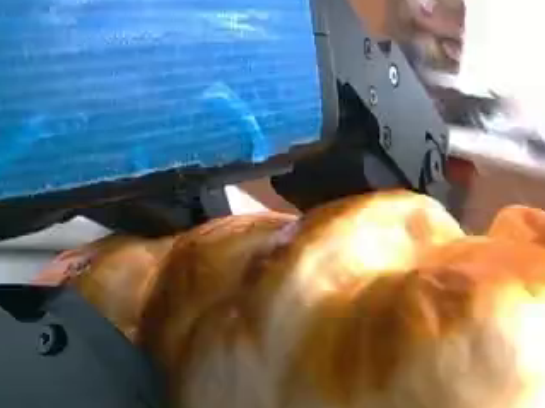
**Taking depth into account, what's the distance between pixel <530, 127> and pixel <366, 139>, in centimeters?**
240.4 centimeters

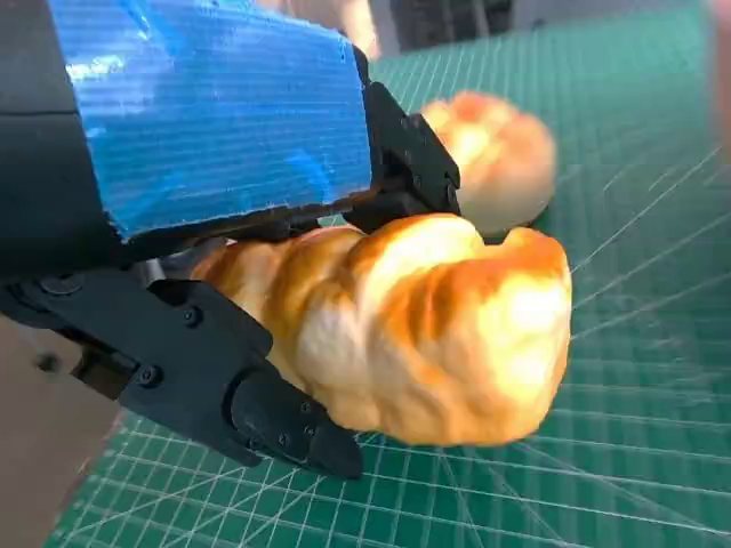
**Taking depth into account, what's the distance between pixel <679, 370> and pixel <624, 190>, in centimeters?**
10.1 centimeters

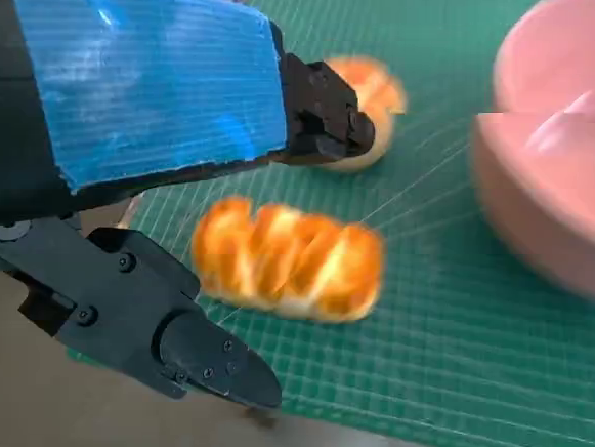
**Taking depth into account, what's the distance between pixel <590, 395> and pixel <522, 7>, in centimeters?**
33.8 centimeters

